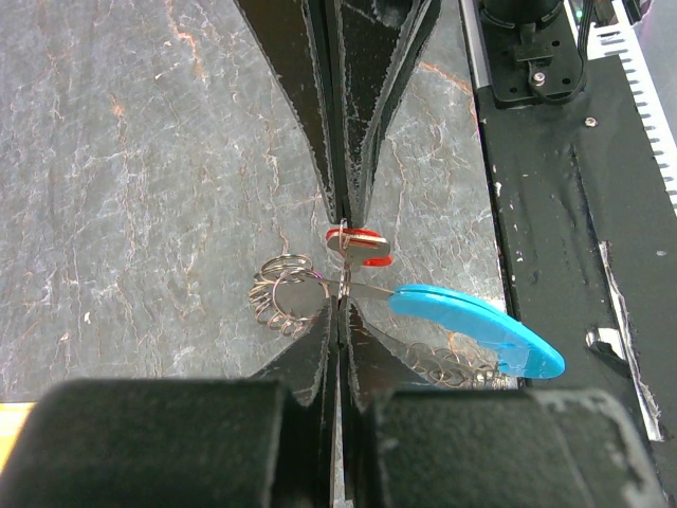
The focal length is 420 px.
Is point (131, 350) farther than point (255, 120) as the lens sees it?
No

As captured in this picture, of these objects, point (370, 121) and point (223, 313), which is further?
point (223, 313)

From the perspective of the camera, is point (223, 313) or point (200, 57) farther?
point (200, 57)

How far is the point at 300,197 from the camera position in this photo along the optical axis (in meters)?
0.357

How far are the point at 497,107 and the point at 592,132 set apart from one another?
0.075 meters

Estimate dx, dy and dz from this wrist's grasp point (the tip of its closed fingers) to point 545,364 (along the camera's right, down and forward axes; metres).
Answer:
(0.095, 0.032, 0.042)

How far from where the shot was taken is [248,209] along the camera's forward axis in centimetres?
36.4

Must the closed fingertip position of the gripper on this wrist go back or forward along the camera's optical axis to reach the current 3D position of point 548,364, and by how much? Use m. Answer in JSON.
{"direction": "forward", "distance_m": 0.041}

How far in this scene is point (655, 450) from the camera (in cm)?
23.9

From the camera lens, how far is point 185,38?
464mm

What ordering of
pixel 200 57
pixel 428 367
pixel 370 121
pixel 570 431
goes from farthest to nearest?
pixel 200 57 → pixel 428 367 → pixel 370 121 → pixel 570 431

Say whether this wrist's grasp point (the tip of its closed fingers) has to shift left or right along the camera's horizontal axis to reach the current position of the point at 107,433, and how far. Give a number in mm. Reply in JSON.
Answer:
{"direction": "left", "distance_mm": 16}

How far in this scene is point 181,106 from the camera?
42.8cm

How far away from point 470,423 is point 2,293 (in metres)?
0.497

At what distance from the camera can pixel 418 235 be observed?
321mm

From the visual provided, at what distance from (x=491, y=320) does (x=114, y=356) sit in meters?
0.316

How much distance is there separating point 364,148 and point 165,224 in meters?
0.313

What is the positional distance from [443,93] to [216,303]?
0.867 ft

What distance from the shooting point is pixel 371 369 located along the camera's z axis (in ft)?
0.280

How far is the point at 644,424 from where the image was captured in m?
0.244

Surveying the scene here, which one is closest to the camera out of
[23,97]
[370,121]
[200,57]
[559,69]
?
[370,121]

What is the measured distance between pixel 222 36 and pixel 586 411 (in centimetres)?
51.2

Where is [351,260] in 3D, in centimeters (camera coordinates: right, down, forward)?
(0.3, 0.2, 15.2)

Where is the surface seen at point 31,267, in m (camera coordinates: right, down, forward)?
(-0.304, 0.012, 0.398)

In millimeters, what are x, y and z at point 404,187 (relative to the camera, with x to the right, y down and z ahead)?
(49, -55, 337)

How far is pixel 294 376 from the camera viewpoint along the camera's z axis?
8.2 centimetres

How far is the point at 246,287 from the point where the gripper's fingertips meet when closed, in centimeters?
20.5
